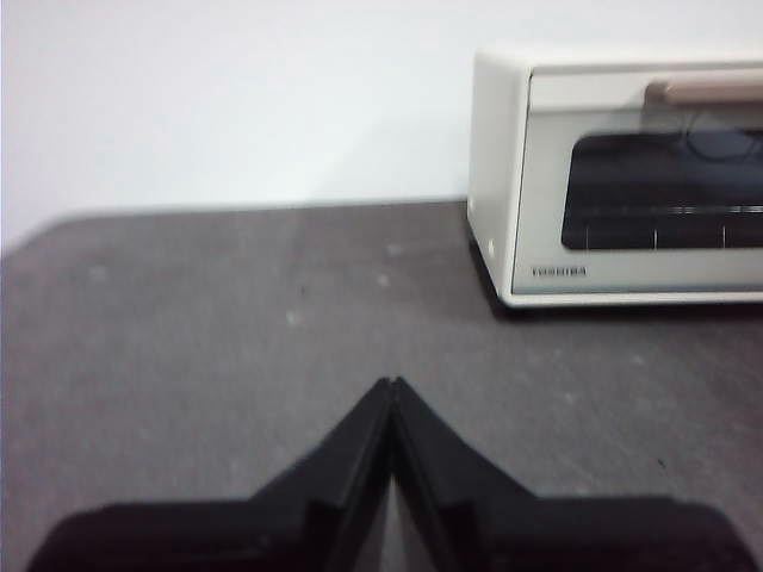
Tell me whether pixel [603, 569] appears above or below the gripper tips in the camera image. Below.
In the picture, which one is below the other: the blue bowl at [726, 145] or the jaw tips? The jaw tips.
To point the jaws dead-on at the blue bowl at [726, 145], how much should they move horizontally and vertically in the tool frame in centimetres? Right 22.4 centimetres; up 3.2 centimetres.
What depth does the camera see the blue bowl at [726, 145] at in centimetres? ~36.4 centimetres.
